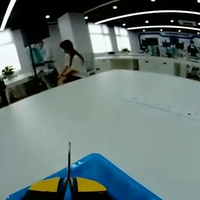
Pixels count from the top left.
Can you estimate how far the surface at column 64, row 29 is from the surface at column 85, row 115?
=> 423.0 centimetres
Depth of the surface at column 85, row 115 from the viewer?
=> 35.8 centimetres
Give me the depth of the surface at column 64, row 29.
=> 367.6 centimetres
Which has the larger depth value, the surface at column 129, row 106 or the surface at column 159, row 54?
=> the surface at column 159, row 54
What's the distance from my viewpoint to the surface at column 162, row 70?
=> 227.5 centimetres
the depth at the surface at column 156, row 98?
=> 43.4 centimetres
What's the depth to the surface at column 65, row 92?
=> 59.4 centimetres
